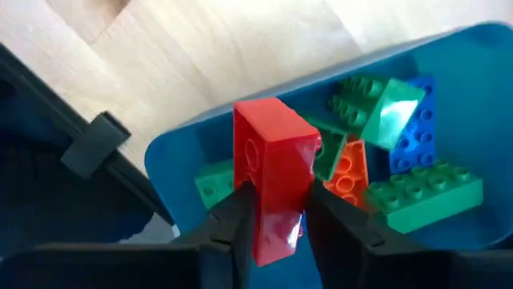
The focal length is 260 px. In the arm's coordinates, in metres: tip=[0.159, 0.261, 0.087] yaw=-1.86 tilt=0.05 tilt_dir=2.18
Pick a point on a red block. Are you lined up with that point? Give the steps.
Red block: pixel (276, 140)
Where the gripper would land: (282, 190)
Offset right in the picture ≈ -0.003 m
Offset up in the picture ≈ 0.027 m
Picture right, in the arm's axes = (cos(yaw), sin(yaw)) = (cos(-1.86), sin(-1.86)) = (-0.285, -0.958)
Picture up, in the arm's axes = (-sin(yaw), cos(yaw)) = (0.958, -0.285)
Move = offset right × picture right + offset up × picture up = -0.003 × (-0.285, -0.958) + 0.027 × (0.958, -0.285) = (0.027, -0.005) m
Goal = tip + move = (0.159, 0.261) + (0.027, -0.005) = (0.186, 0.256) m
Length of the move = √(0.027² + (-0.005)²) = 0.027 m
Lined up (within 0.02 m)? 0.027 ≥ 0.02, so no
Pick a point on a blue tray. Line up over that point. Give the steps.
Blue tray: pixel (467, 59)
Where the gripper would land: (282, 190)
Offset right in the picture ≈ 0.100 m
Offset up in the picture ≈ 0.050 m
Picture right, in the arm's axes = (cos(yaw), sin(yaw)) = (cos(-1.86), sin(-1.86)) = (-0.285, -0.958)
Picture up, in the arm's axes = (-sin(yaw), cos(yaw)) = (0.958, -0.285)
Move = offset right × picture right + offset up × picture up = 0.100 × (-0.285, -0.958) + 0.050 × (0.958, -0.285) = (0.019, -0.110) m
Goal = tip + move = (0.159, 0.261) + (0.019, -0.110) = (0.178, 0.151) m
Length of the move = √(0.019² + (-0.110)²) = 0.112 m
Lined up already (within 0.02 m)? 0.112 ≥ 0.02, so no
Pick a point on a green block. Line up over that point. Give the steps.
Green block: pixel (426, 195)
Where the gripper would land: (282, 190)
Offset right in the picture ≈ 0.090 m
Offset up in the picture ≈ -0.029 m
Picture right, in the arm's axes = (cos(yaw), sin(yaw)) = (cos(-1.86), sin(-1.86)) = (-0.285, -0.958)
Picture up, in the arm's axes = (-sin(yaw), cos(yaw)) = (0.958, -0.285)
Move = offset right × picture right + offset up × picture up = 0.090 × (-0.285, -0.958) + (-0.029) × (0.958, -0.285) = (-0.053, -0.078) m
Goal = tip + move = (0.159, 0.261) + (-0.053, -0.078) = (0.106, 0.183) m
Length of the move = √((-0.053)² + (-0.078)²) = 0.094 m
Lined up already (within 0.02 m)? 0.094 ≥ 0.02, so no
